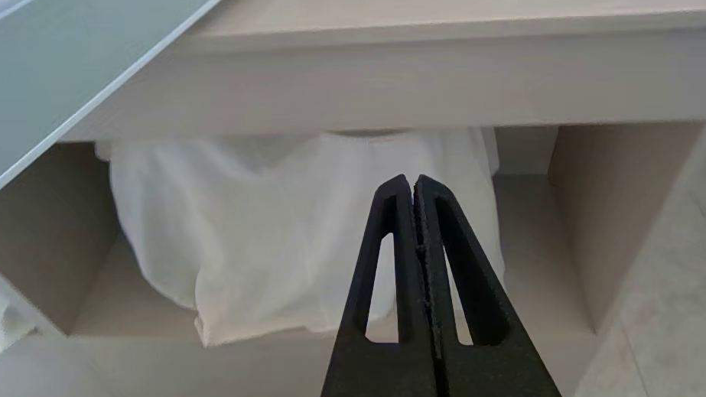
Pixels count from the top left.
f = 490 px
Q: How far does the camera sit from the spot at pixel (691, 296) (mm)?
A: approximately 1133 millimeters
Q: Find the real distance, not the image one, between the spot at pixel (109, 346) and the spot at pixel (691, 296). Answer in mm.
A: approximately 1248 millimeters
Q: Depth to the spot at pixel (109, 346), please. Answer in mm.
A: approximately 804 millimeters
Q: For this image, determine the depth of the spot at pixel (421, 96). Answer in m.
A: approximately 0.419 meters
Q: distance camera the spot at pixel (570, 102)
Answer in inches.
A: approximately 16.3 inches
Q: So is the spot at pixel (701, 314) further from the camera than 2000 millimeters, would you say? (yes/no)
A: no
